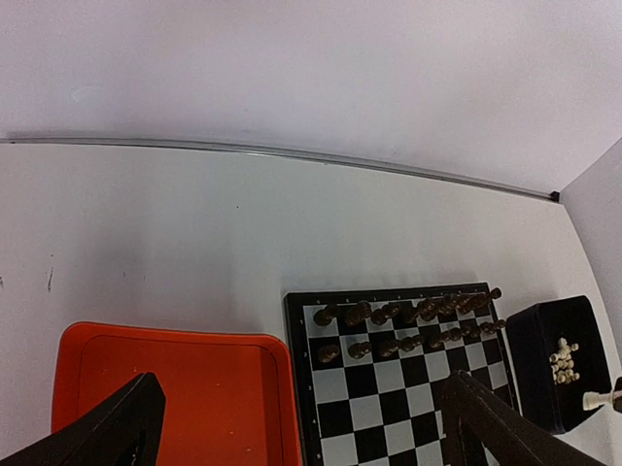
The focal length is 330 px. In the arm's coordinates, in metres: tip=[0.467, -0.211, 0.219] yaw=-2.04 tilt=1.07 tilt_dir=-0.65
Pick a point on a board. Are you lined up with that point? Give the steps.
Board: at (370, 408)
Spot straight below the gripper: (227, 412)
Gap right in the image: about 0.131 m
Gap up in the image: about 0.007 m
Image right, in the arm's axes = (cos(yaw), sin(yaw)) = (cos(-2.04), sin(-2.04)) = (-0.452, -0.892)
Image up, in the arm's axes = (-sin(yaw), cos(yaw)) = (0.892, -0.452)
Move = gap right * image right + gap up * image up = 0.131 * (-0.452, -0.892) + 0.007 * (0.892, -0.452) = (-0.053, -0.120) m
Goal = tip + move = (0.467, -0.211) + (-0.053, -0.120) = (0.414, -0.331) m
Distance to move = sqrt((-0.053)^2 + (-0.120)^2) = 0.131 m
Lined up (within 0.02 m)? 0.131 >= 0.02, so no
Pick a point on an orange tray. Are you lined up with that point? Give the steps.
Orange tray: at (227, 387)
Spot straight below the gripper: (227, 412)
Gap right in the image: about -0.002 m
Gap up in the image: about 0.024 m
Image right, in the arm's axes = (cos(yaw), sin(yaw)) = (cos(-2.04), sin(-2.04)) = (-0.452, -0.892)
Image up, in the arm's axes = (-sin(yaw), cos(yaw)) = (0.892, -0.452)
Move = gap right * image right + gap up * image up = -0.002 * (-0.452, -0.892) + 0.024 * (0.892, -0.452) = (0.022, -0.009) m
Goal = tip + move = (0.467, -0.211) + (0.022, -0.009) = (0.489, -0.220) m
Distance to move = sqrt(0.022^2 + (-0.009)^2) = 0.024 m
Lined up (within 0.02 m)? 0.024 >= 0.02, so no
